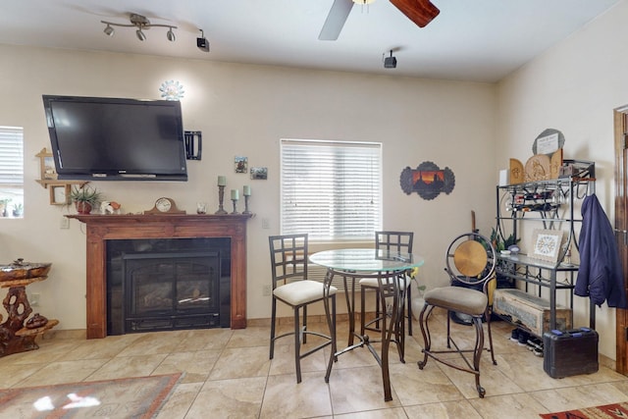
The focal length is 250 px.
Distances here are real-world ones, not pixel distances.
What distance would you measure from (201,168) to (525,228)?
3.81 m

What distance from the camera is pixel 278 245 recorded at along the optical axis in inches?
117

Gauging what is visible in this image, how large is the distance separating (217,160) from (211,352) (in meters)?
1.98

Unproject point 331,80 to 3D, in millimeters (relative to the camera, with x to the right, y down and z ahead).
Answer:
(209, -1566, 3098)

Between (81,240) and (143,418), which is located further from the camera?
(81,240)

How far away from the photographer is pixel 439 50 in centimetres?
266

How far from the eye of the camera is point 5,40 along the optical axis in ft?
8.32

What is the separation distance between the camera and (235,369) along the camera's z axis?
2107mm

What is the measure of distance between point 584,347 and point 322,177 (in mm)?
2783

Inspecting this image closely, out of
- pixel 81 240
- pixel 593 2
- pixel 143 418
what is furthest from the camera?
pixel 81 240

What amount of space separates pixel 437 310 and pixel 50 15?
4.97m

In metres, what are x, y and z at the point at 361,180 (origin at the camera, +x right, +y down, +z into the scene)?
(0.61, -0.37, 3.23)

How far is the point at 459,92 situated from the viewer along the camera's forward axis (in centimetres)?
330

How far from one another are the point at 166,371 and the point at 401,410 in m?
1.84

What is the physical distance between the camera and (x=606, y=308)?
215cm

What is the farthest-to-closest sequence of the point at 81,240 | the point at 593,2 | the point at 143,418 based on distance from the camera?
the point at 81,240 → the point at 593,2 → the point at 143,418

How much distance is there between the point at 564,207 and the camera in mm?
2506

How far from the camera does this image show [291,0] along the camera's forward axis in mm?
2027

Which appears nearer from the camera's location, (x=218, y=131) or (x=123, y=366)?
(x=123, y=366)

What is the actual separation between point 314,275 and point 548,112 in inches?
120

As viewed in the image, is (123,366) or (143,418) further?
(123,366)

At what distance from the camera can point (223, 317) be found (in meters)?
2.86

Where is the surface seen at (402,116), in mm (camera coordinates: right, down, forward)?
(1123, -1179, 3217)
